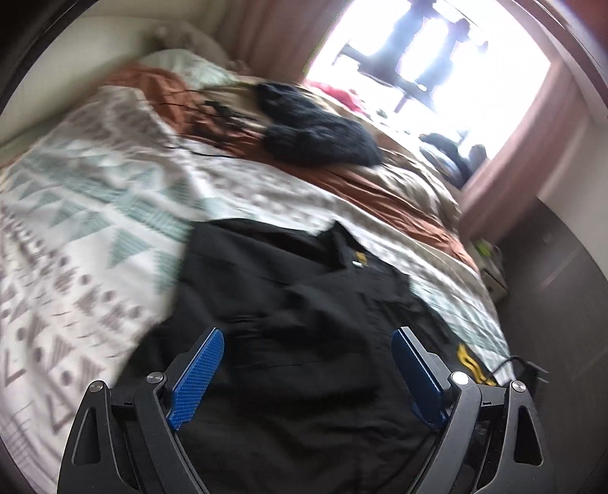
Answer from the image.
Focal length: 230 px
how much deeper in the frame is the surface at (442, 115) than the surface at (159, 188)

About 131.2 cm.

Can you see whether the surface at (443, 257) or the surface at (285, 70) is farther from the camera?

My answer is the surface at (285, 70).

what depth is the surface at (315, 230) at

I'd say 48.3 cm.

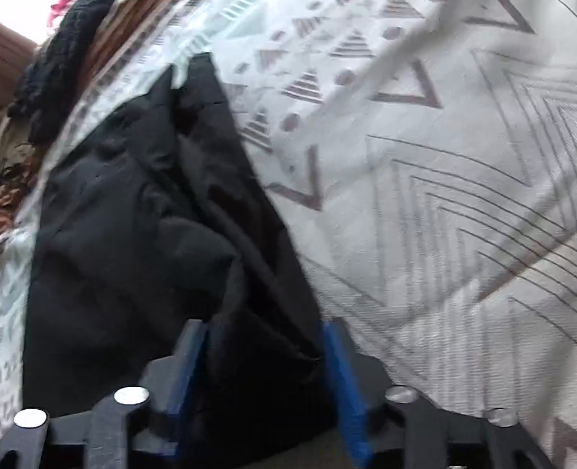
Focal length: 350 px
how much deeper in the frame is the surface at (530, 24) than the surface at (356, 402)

About 6.0 cm.

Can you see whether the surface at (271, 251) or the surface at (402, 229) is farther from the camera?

My answer is the surface at (271, 251).

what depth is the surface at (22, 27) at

I'd say 102.8 cm.

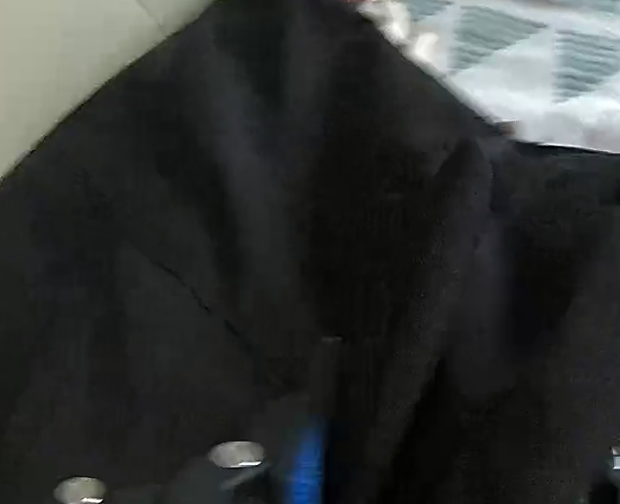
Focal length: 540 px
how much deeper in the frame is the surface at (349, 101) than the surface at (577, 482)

About 9.8 cm.

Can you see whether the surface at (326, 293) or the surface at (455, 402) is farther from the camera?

My answer is the surface at (326, 293).

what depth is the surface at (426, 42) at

I'd say 32.9 cm.

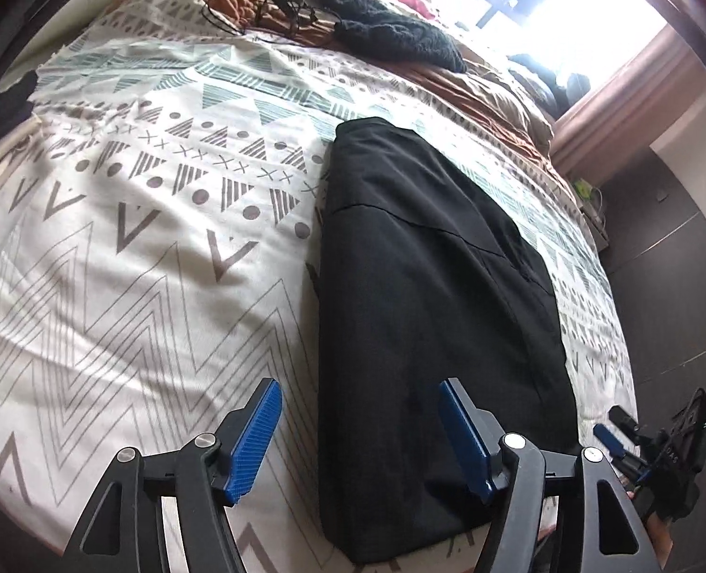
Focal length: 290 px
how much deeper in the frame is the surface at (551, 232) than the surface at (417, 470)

About 42.0 cm.

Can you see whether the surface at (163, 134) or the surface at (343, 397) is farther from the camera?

My answer is the surface at (163, 134).

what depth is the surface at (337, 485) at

I'd say 12.0 cm.

